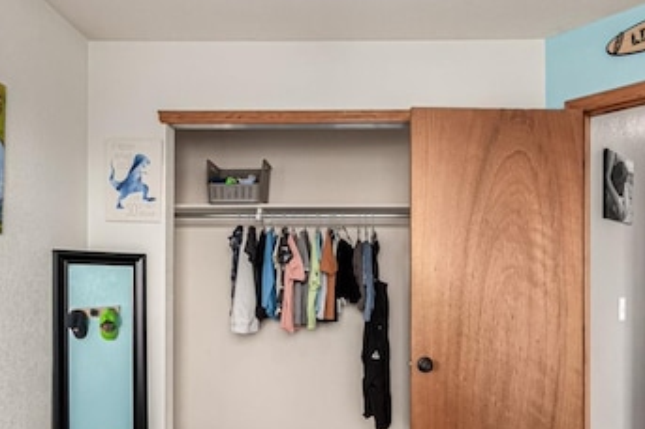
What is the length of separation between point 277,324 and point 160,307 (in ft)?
2.79

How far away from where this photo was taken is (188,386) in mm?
3196

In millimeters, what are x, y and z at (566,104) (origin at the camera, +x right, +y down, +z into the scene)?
(1112, -486, 2461)

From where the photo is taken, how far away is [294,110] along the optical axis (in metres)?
2.62

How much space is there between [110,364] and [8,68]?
123 cm

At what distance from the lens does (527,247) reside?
227cm

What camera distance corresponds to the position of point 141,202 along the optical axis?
8.57 ft

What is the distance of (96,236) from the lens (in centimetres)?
260

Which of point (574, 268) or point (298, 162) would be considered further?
point (298, 162)

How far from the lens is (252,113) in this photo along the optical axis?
2.62m

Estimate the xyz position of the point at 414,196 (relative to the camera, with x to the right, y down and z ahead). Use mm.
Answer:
(402, -67, 2328)

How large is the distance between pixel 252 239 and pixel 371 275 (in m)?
0.69

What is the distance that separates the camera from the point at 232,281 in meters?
3.10

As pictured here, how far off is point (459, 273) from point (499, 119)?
0.68 meters

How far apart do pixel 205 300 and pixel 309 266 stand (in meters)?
0.73

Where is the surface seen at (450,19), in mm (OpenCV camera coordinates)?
(561, -829, 2428)

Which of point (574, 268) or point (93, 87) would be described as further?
point (93, 87)

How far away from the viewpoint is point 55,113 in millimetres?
2402

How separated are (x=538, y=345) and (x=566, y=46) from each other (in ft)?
4.50

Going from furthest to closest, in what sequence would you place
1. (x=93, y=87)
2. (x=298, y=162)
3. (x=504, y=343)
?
1. (x=298, y=162)
2. (x=93, y=87)
3. (x=504, y=343)

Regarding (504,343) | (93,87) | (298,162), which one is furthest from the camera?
(298,162)

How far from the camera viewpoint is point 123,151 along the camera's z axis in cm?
265

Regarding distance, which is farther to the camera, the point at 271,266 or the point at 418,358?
the point at 271,266
